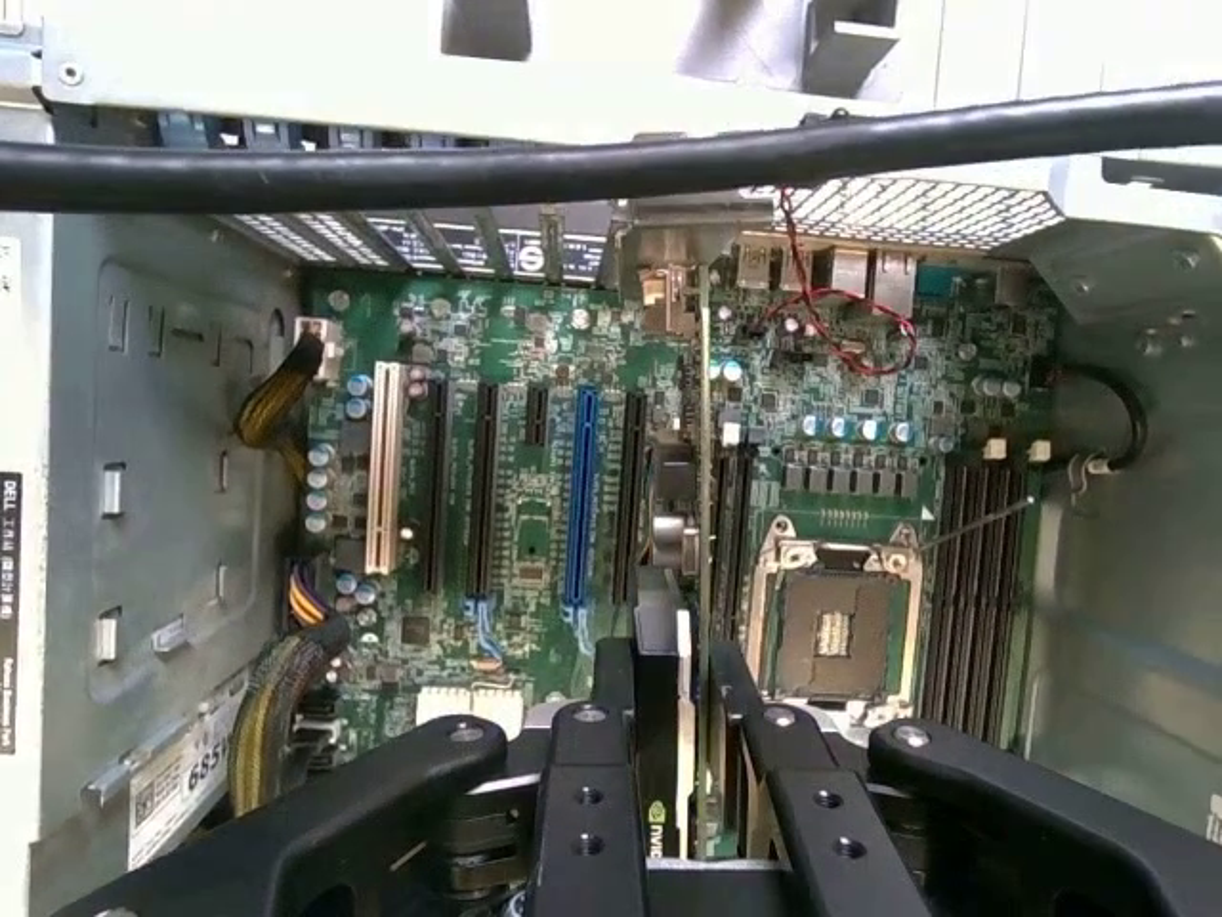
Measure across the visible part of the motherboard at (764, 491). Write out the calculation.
Real size ≈ 31.9 cm
Endpoints: (303, 517), (1037, 476)
Apparent size = √((1037 − 303)² + (517 − 476)²) = 735 px
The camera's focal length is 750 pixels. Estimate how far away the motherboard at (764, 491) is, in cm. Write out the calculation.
Depth = focal length × real size / apparent size = 750 × 31.9 / 735 = 32.6 cm
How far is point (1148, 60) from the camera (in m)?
0.346
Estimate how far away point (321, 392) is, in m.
0.313
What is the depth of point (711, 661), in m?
0.141
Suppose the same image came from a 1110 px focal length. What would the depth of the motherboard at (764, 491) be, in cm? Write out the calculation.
Depth = focal length × real size / apparent size = 1110 × 31.9 / 735 = 48.2 cm
